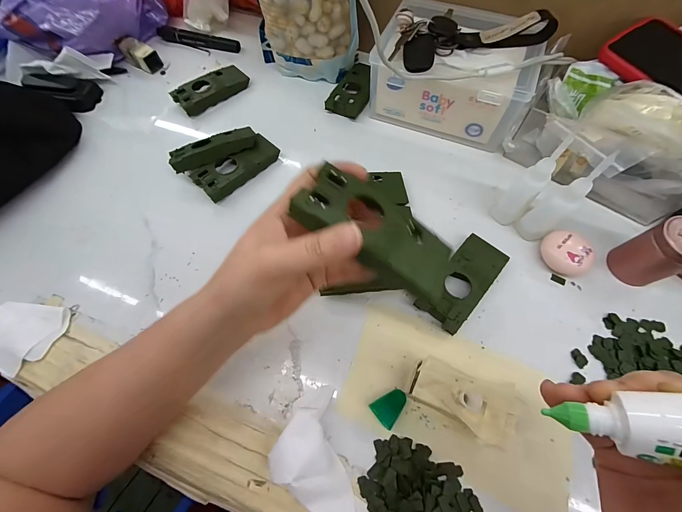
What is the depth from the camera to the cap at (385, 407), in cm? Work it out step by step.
Edges: (376, 417), (406, 395)
True size across the view ≈ 3.3 cm
Apparent size = √((406 − 376)² + (417 − 395)²) = 37 px
Focal length ≈ 300 px
Depth = focal length × true size / apparent size = 300 × 3.3 / 37 = 26.8 cm
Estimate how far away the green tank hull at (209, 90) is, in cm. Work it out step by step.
Edges: (179, 105), (242, 71)
True size across the view ≈ 10.2 cm
Apparent size = √((242 − 179)² + (105 − 71)²) = 72 px
Depth = focal length × true size / apparent size = 300 × 10.2 / 72 = 42.5 cm
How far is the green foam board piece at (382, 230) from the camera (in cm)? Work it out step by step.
Edges: (299, 191), (444, 290)
True size across the view ≈ 11.0 cm
Apparent size = √((444 − 299)² + (290 − 191)²) = 176 px
Depth = focal length × true size / apparent size = 300 × 11.0 / 176 = 18.8 cm
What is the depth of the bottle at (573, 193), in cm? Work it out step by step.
Edges: (521, 236), (617, 150)
True size across the view ≈ 12.2 cm
Apparent size = √((617 − 521)² + (236 − 150)²) = 129 px
Depth = focal length × true size / apparent size = 300 × 12.2 / 129 = 28.4 cm
